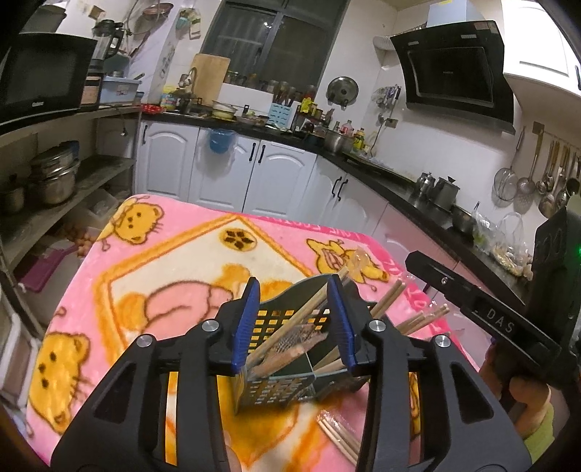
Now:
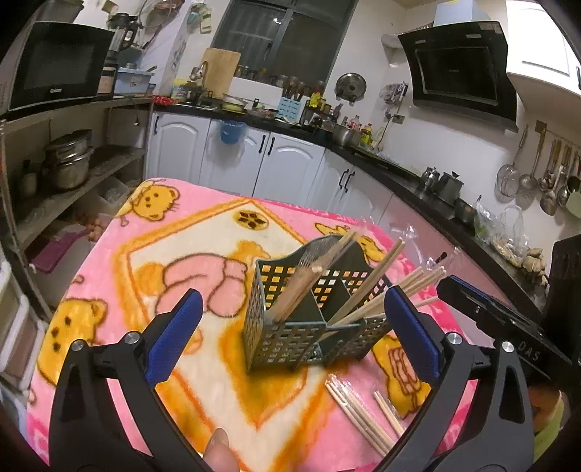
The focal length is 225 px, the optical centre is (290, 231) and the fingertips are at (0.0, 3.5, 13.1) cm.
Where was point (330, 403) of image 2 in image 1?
[323, 439]
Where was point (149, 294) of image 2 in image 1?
[131, 328]
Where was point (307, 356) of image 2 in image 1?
[298, 396]
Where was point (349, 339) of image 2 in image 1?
[342, 380]
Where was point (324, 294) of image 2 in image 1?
[319, 324]
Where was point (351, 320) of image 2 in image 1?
[343, 364]
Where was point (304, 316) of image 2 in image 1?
[290, 369]
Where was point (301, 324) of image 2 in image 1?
[287, 377]
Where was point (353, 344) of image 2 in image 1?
[346, 381]
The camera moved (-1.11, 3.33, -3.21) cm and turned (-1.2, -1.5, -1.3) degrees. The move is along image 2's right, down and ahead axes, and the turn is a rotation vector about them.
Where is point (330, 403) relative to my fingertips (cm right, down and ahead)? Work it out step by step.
In image 1: (323, 439)
Lens distortion: too large to triangulate
Estimated depth ≈ 21.5 cm
Right of the camera ≈ 5.0 cm
Down from the camera ≈ 21.4 cm
From the fingertips = (right, down, depth) − fingertips = (5.0, 21.4, 21.5) − (0.0, 3.5, 13.1) = (5.0, 17.9, 8.4) cm
Would the fingertips close on that exact spot? no
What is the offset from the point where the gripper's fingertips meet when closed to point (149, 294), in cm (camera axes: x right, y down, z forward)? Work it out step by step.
In image 1: (131, 328)
Lens distortion: too large to triangulate
Estimated depth ≈ 26.8 cm
Right of the camera ≈ -20.3 cm
Down from the camera ≈ 9.1 cm
From the fingertips = (right, down, depth) − fingertips = (-20.3, 9.1, 26.8) − (0.0, 3.5, 13.1) = (-20.3, 5.6, 13.7) cm
Would the fingertips close on that exact spot? no
